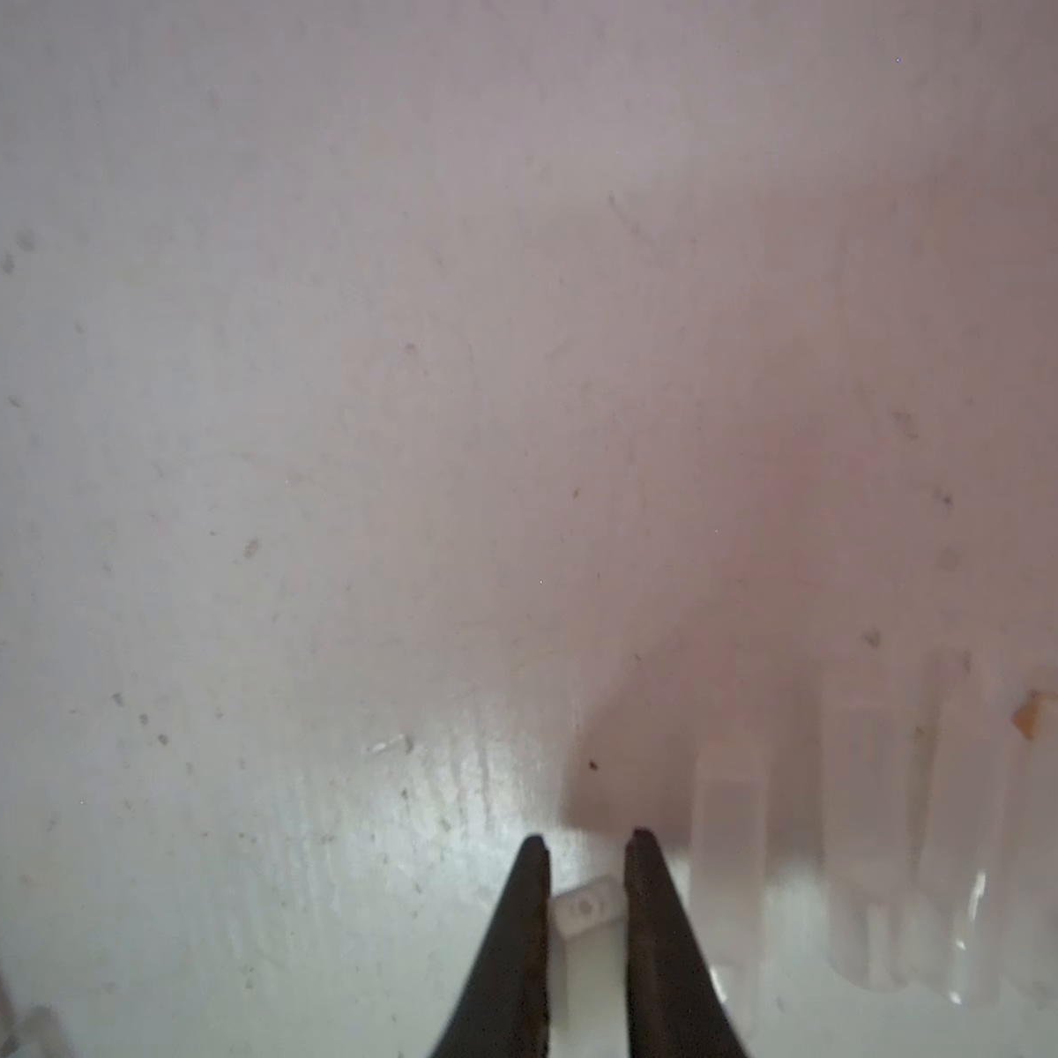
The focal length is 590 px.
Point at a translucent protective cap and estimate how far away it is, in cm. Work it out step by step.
Pixel: (867, 725)
Edges: (866, 658), (866, 987)
Apparent span = 987 − 658 = 329 px
Physical span ≈ 5.6 cm
Distance = focal length × physical span / apparent span = 590 × 5.6 / 329 = 10.0 cm
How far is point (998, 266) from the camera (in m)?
0.082
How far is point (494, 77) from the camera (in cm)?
8.6
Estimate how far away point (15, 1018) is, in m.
0.134
